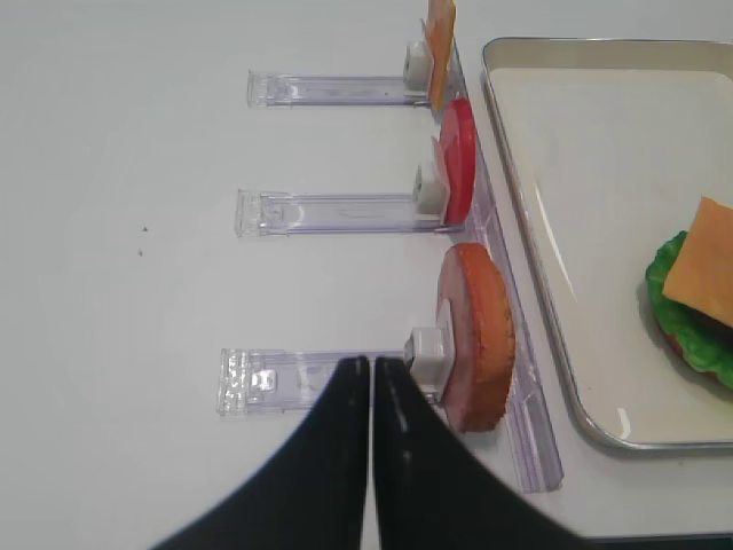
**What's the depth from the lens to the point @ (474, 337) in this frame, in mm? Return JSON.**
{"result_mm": 238}

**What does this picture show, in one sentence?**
It shows toy-like burger pieces standing on clear rails beside a cream tray where some pieces are already stacked, with a dark gripper at the bottom.

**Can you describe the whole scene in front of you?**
A white surface holds three clear plastic rails, each with a white block and a toy-like food piece standing upright at its right end. To the right is a shallow cream tray with a metallic-looking rim, holding a stack with a green leafy piece and an orange square on top. Dark gripper fingers reach in from the bottom of the view.

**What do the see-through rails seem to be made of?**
They seem to be made of clear plastic.

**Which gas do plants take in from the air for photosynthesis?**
Plants take in carbon dioxide.

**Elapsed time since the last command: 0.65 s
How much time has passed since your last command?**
0.65 seconds have passed since the last command.

